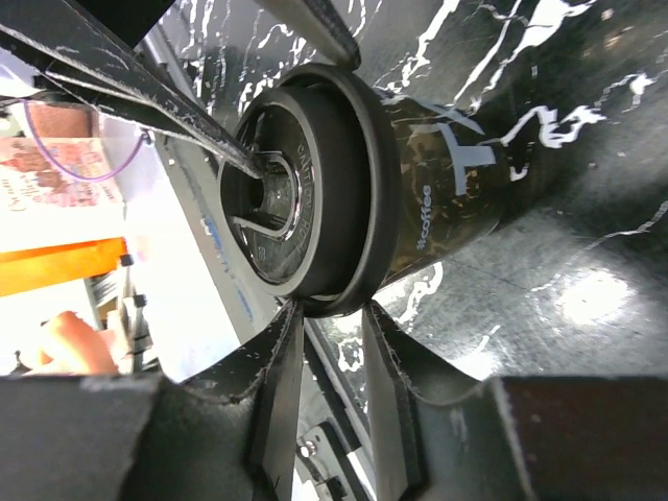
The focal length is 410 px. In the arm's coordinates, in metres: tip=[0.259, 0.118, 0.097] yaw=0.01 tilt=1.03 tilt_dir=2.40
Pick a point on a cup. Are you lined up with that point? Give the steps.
Cup: pixel (438, 198)
Spot straight below the gripper: (478, 262)
Offset right in the image ≈ 0.024 m (measured in the arm's xy plane; from this camera angle, the point appears left of the landing spot)
Offset up in the image ≈ 0.039 m
Image right, in the arm's axes = (cos(yaw), sin(yaw)) = (cos(0.01), sin(0.01)) = (1.000, 0.010)
Image up, in the arm's axes = (-sin(yaw), cos(yaw)) = (-0.010, 1.000)
Move = offset right × image right + offset up × image up = 0.024 × (1.000, 0.010) + 0.039 × (-0.010, 1.000) = (0.024, 0.039) m
New position = tip + move = (0.259, 0.118) + (0.024, 0.039) = (0.283, 0.157) m
Distance to move = √(0.024² + 0.039²) = 0.046 m
Lined up (within 0.02 m)? 0.046 ≥ 0.02, so no
